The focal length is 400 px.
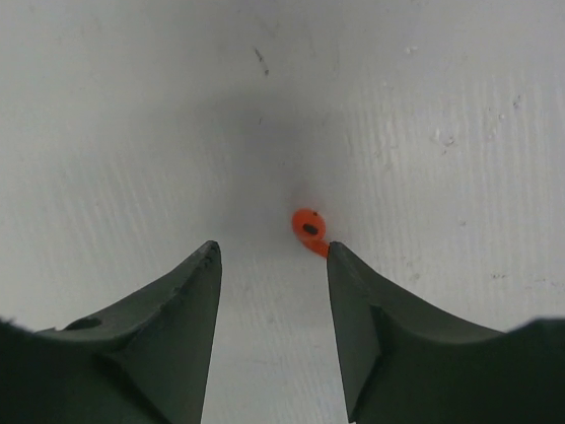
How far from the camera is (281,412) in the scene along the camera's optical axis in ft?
0.667

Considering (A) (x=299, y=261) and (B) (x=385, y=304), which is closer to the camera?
(B) (x=385, y=304)

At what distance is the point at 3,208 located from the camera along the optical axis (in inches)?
7.16

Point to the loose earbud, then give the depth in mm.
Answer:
(308, 228), 174 mm

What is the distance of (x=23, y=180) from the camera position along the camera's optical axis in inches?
7.00

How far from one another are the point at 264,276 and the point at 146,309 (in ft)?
0.340

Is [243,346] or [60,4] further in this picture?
[243,346]

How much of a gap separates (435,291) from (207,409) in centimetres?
12.9

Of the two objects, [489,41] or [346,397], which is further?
[489,41]

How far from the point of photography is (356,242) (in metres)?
0.178

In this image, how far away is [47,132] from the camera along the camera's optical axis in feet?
0.563

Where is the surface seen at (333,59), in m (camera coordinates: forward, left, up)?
(0.159, -0.021, 0.062)

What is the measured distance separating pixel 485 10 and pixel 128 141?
15.6 centimetres

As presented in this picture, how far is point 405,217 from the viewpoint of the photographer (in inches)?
6.87

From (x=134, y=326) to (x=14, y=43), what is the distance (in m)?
0.155

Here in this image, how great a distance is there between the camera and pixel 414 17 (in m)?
0.154

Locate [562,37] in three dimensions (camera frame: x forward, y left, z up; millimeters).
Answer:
(153, -110, 69)

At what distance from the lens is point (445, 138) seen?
16.5 centimetres
